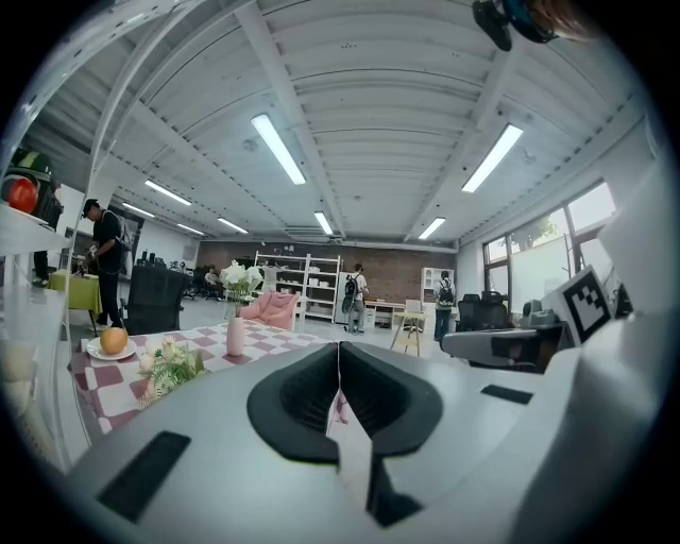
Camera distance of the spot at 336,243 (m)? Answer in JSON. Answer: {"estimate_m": 5.29}
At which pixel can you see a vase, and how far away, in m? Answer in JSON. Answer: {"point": [236, 337], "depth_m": 0.43}
